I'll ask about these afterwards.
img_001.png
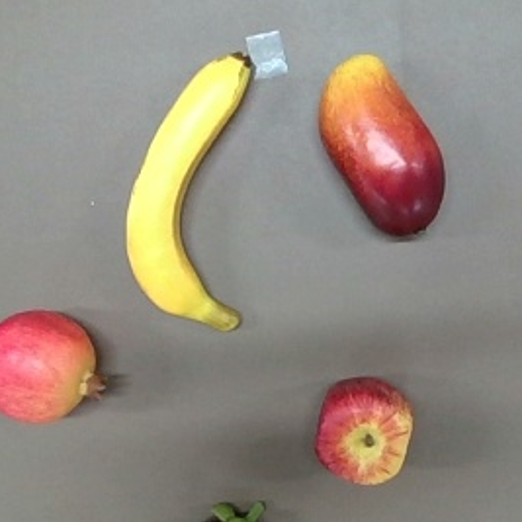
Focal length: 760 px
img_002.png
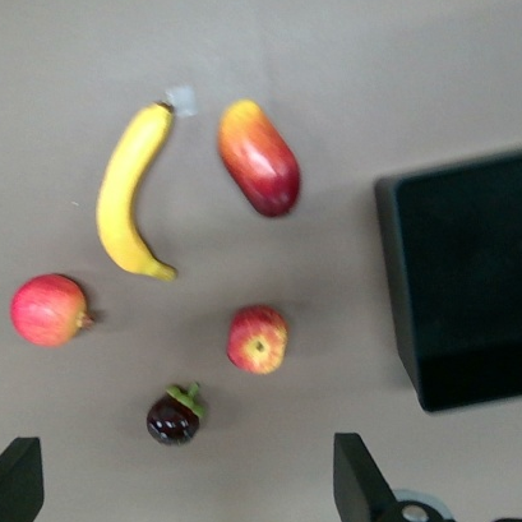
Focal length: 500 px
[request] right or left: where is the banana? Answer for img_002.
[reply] left
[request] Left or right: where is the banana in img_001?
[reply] left
